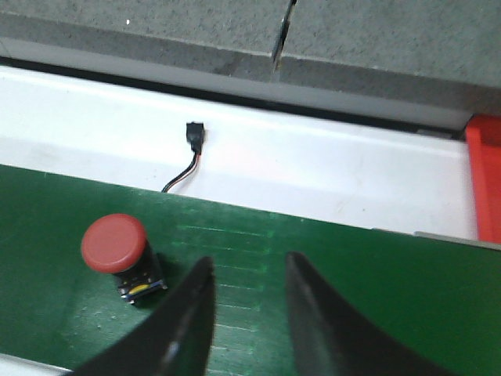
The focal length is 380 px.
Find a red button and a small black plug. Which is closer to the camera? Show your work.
Red button: at (113, 242), depth ≈ 23.7 cm
Small black plug: at (196, 132), depth ≈ 43.8 cm
Compare the depths: 23.7 < 43.8
Closer to the camera: red button
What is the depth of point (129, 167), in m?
0.43
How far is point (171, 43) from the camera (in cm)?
41.0
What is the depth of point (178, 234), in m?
0.31
